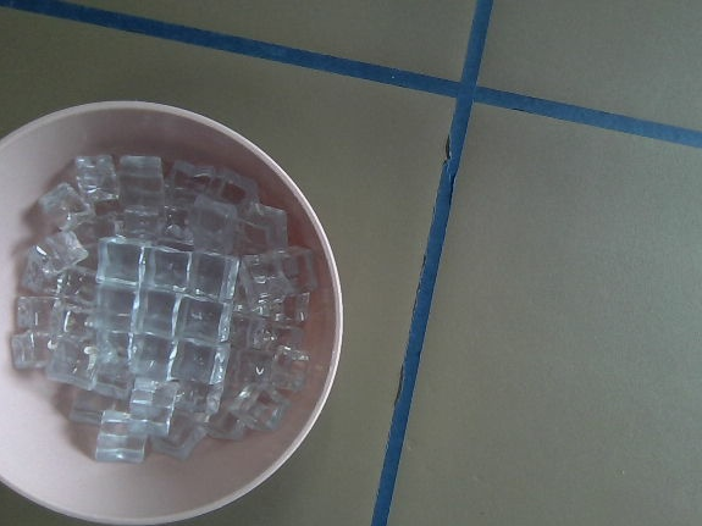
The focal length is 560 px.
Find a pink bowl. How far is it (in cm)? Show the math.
Position in the image: (45, 463)
Opposite edges: (170, 106), (170, 521)
Size in the image = 521 - 106 = 415 px
Physical size: about 19.8 cm
Distance from the camera = focal length * physical size / size in the image = 560 * 19.8 / 415 = 26.7 cm
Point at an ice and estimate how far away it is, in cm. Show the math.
Position in the image: (62, 204)
Opposite edges: (52, 221), (80, 193)
Size in the image = sqrt((80 - 52)^2 + (221 - 193)^2) = 40 px
Physical size: about 2.2 cm
Distance from the camera = focal length * physical size / size in the image = 560 * 2.2 / 40 = 30.8 cm
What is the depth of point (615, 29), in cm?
35.7
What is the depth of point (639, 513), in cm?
37.5
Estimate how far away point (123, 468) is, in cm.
30.8
